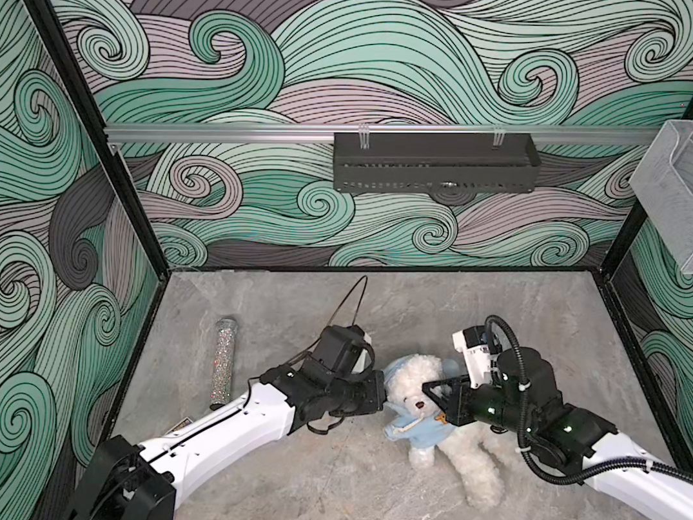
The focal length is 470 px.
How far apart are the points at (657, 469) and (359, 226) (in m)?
0.83
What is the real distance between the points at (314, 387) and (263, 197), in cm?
65.9
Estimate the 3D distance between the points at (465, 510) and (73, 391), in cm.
77.7
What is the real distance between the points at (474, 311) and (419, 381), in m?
0.42
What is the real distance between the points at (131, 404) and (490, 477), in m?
0.74
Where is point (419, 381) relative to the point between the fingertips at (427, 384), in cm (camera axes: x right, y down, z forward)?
-1.3, -0.7, -1.3
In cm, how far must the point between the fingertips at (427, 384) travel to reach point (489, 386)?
12.2
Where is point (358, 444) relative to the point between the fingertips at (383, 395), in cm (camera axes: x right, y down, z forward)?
-4.6, 11.3, 8.6
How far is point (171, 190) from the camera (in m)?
1.09
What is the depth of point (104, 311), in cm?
101.5
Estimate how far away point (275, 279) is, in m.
1.21
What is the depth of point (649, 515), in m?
0.51
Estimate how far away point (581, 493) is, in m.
0.87
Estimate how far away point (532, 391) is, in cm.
58.5
